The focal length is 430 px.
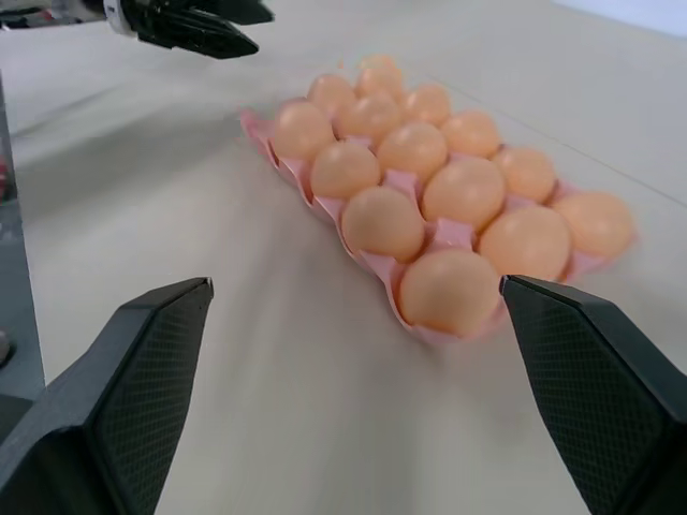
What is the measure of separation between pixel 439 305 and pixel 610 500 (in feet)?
0.360

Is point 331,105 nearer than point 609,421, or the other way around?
point 609,421

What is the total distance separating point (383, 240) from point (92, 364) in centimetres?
14.7

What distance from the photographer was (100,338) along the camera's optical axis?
67 mm

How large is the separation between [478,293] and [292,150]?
0.138 metres

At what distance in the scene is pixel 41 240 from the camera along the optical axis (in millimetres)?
253

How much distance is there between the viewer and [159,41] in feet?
0.987

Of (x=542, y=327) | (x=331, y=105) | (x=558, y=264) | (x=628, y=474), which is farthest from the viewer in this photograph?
(x=331, y=105)

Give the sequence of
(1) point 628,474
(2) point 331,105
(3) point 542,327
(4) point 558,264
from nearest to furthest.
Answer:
(1) point 628,474, (3) point 542,327, (4) point 558,264, (2) point 331,105

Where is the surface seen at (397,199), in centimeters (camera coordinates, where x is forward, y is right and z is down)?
(20.2, 2.8, -2.8)

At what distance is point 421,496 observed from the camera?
0.149 m

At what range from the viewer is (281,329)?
20.8 centimetres

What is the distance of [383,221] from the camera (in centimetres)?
19.7

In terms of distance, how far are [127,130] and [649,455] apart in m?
0.384

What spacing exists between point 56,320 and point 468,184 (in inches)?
8.57

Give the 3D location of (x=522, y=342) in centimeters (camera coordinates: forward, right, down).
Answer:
(9.5, 4.1, 1.9)

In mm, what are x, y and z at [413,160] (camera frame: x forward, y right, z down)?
(236, 42, -54)

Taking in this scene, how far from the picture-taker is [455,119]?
267 millimetres

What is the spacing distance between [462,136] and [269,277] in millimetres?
143

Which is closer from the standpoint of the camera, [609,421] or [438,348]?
[609,421]

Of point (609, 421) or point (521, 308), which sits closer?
point (609, 421)

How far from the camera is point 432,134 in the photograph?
0.785ft

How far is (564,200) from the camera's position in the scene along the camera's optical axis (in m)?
0.229
